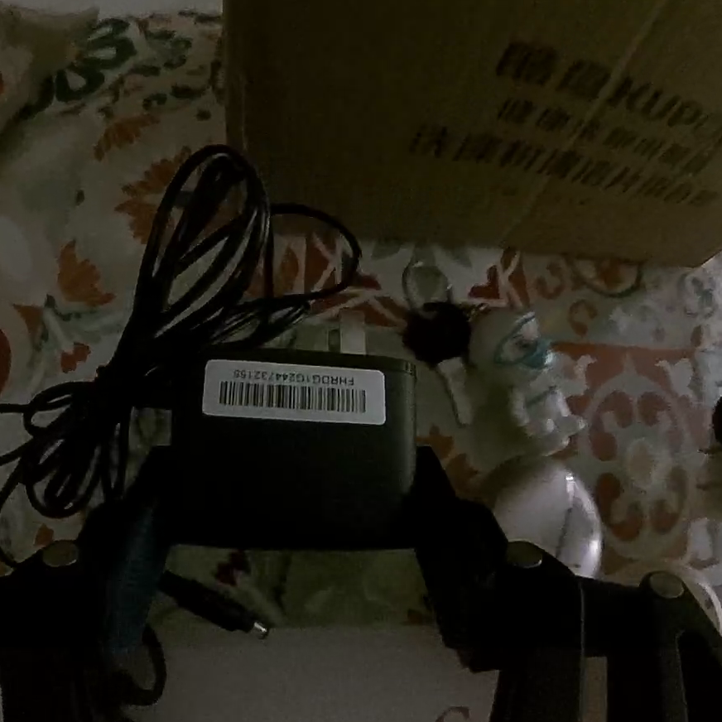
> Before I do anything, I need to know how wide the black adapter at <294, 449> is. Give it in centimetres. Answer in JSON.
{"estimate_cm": 5.1}
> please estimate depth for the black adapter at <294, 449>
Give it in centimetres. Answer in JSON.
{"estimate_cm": 10.1}
